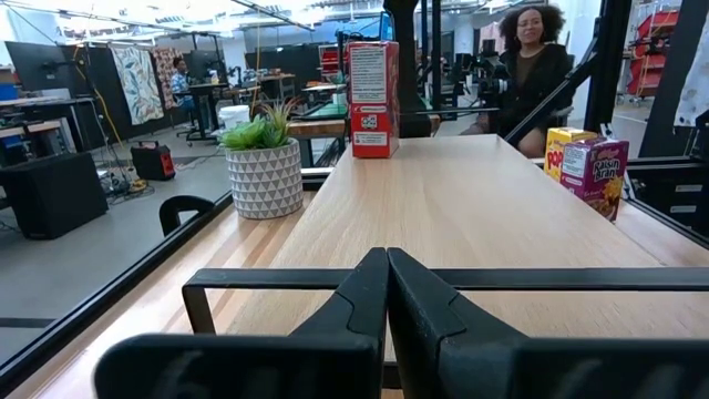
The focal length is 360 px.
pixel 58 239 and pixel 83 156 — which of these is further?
pixel 83 156

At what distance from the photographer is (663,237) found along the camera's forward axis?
1.605ft

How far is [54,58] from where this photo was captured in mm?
3668

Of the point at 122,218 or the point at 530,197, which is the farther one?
the point at 122,218

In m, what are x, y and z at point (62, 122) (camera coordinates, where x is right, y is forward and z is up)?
(-2.908, 3.506, 0.789)

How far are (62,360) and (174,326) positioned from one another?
3.94 inches

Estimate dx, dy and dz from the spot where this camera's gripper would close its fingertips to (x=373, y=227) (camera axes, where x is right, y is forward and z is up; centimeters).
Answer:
(0.1, 12.3, 0.3)

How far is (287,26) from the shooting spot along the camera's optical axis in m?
4.693

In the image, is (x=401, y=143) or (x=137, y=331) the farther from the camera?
(x=401, y=143)

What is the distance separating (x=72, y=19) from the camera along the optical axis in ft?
13.245

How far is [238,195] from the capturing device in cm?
65.7

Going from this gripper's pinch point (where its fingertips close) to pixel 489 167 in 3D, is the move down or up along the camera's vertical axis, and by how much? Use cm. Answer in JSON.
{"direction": "up", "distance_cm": 5.3}

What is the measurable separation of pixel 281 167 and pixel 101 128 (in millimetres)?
4786

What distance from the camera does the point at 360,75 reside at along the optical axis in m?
0.375

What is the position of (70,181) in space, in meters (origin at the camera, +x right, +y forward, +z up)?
(-2.513, 3.112, 0.185)

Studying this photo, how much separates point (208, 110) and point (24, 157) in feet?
9.136

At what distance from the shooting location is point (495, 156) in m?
0.387

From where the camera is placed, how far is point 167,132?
6246 millimetres

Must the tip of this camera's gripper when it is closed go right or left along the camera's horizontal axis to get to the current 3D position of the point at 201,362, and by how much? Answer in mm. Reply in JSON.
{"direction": "left", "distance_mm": 25}

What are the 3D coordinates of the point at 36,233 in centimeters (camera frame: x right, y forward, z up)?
(-271.7, 300.4, -26.2)

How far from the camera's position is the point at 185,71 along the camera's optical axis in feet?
16.506

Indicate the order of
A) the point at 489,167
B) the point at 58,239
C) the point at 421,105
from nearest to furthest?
the point at 489,167 → the point at 421,105 → the point at 58,239

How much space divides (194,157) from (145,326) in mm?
5496

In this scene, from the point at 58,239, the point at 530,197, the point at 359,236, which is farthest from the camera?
the point at 58,239

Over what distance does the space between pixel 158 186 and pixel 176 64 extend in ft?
6.113

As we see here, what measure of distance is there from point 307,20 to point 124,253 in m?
3.456

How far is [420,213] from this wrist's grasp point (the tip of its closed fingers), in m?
0.147
